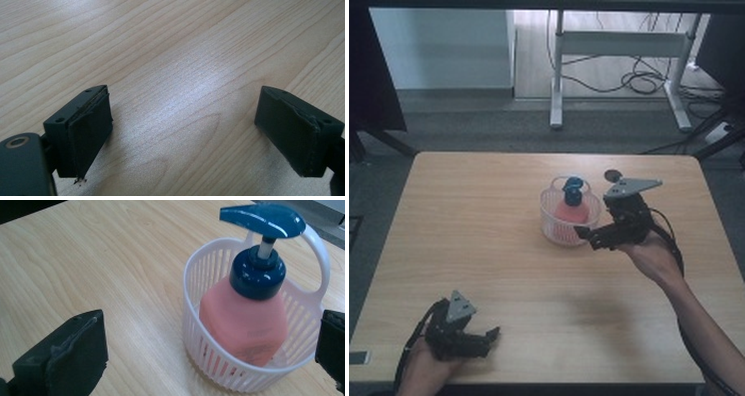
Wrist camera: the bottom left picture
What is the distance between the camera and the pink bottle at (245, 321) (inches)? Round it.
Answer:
7in.
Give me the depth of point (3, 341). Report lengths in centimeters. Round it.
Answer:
28cm.
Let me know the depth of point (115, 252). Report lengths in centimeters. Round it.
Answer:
37cm.
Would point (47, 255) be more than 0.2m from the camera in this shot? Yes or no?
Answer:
Yes.
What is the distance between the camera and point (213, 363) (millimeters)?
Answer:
197mm.
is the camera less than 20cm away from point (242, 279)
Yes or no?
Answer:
Yes.
